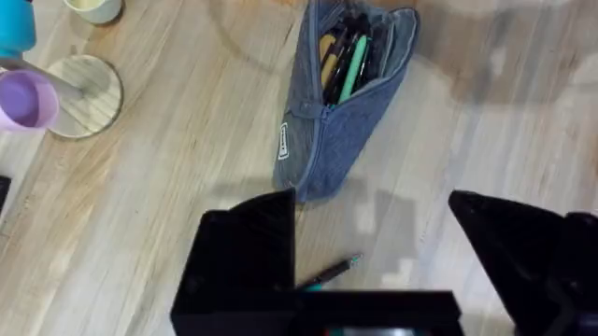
How far away does the surface at (534, 23) sit from the point where this was shot?
Answer:
roughly 0.416 m
How far away does the surface at (29, 153) sit from the point where this was shot?
Answer:
roughly 0.401 m
How far away does the surface at (148, 316) sit from the point where this was shot?
Answer:
roughly 0.379 m
How far away does the surface at (575, 132) sit from the point where this was shot?
Answer:
roughly 0.401 m
How far away does the surface at (593, 201) sit from the point where this was shot?
Answer:
roughly 0.392 m
How far away does the surface at (214, 102) sit from the point where this was shot?
Answer:
roughly 0.407 m
